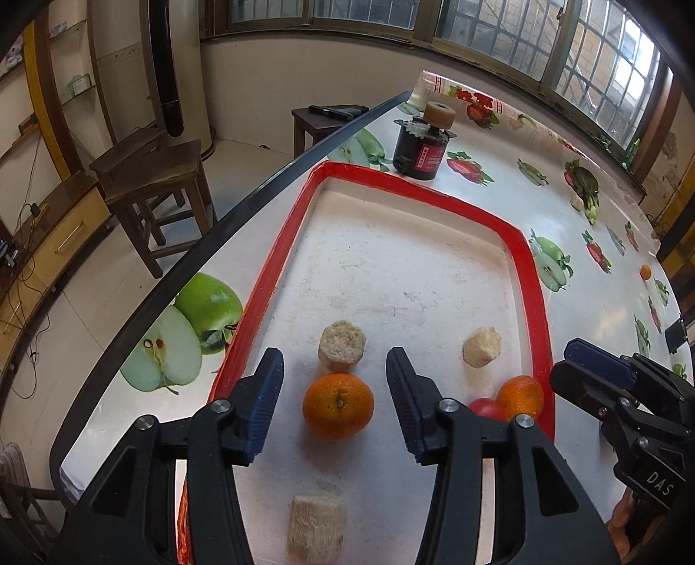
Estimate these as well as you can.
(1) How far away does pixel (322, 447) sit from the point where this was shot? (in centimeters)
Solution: I'd say 12.8 cm.
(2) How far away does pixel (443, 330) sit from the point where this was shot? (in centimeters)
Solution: I'd say 17.6 cm.
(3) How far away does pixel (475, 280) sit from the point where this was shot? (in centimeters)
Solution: I'd say 20.4 cm.
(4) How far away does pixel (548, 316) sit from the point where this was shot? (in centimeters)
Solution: I'd say 19.9 cm.
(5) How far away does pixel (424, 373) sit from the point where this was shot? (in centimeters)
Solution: I'd say 15.8 cm.
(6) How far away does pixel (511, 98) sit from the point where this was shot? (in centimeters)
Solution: I'd say 79.2 cm.
